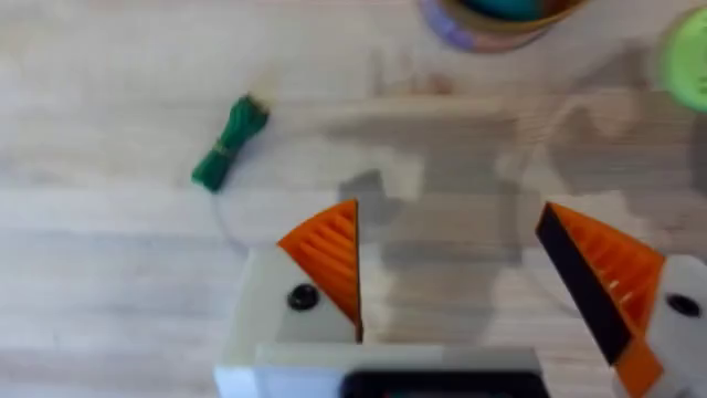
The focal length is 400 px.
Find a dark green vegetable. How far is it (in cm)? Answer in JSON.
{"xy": [230, 145], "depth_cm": 37.3}
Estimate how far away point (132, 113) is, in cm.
40.3
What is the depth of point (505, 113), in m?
0.366
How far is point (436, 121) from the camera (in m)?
0.372
